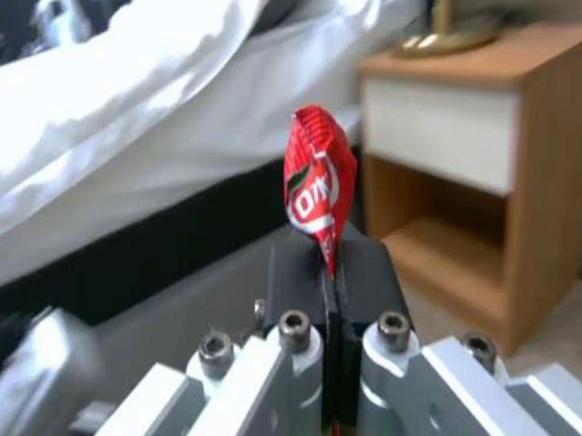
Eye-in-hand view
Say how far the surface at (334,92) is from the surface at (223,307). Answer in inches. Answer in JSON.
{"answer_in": 18}

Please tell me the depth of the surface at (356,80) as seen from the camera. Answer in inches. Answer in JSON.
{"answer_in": 37}

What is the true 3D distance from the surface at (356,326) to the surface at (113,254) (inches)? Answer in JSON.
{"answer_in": 29}

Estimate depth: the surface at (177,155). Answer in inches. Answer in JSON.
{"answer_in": 30}

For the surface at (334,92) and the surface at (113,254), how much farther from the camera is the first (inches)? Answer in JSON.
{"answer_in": 7}

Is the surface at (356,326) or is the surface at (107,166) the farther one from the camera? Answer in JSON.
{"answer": "surface at (107,166)"}

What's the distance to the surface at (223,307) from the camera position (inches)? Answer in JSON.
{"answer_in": 35}

